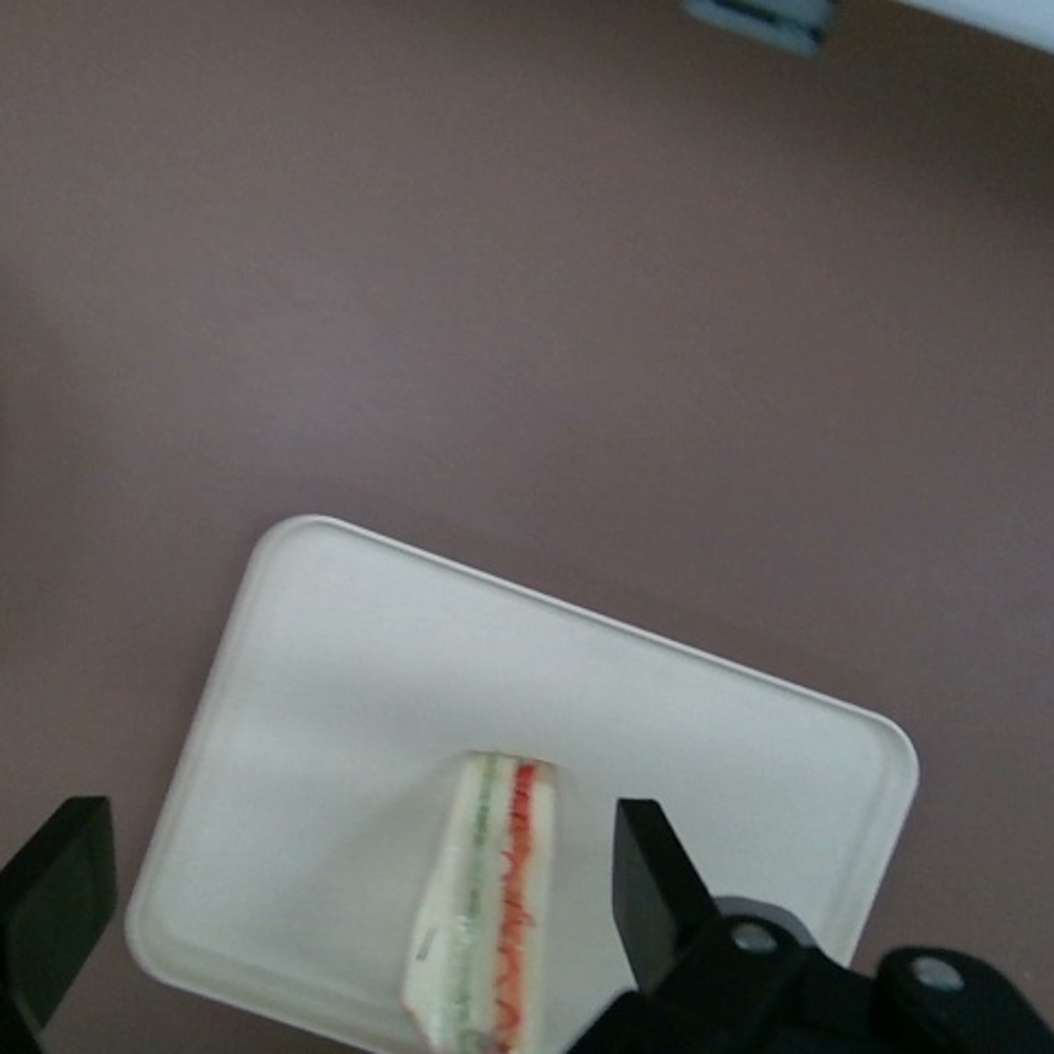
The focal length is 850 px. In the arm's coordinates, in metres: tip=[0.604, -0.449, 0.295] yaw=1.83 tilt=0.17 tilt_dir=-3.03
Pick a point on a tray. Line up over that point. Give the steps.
Tray: at (376, 659)
Where the gripper would land: (396, 635)
Offset right in the image ≈ -0.011 m
Offset up in the image ≈ -0.013 m
Image right, in the arm's axes = (cos(yaw), sin(yaw)) = (cos(1.83), sin(1.83)) = (-0.256, 0.967)
Image up, in the arm's axes = (-sin(yaw), cos(yaw)) = (-0.967, -0.256)
Move = offset right × image right + offset up × image up = -0.011 × (-0.256, 0.967) + (-0.013) × (-0.967, -0.256) = (0.015, -0.007) m
Goal = tip + move = (0.604, -0.449) + (0.015, -0.007) = (0.619, -0.456) m
Length of the move = √(0.015² + (-0.007)²) = 0.017 m
Lined up to begin with (within 0.02 m)? 0.017 < 0.02, so yes
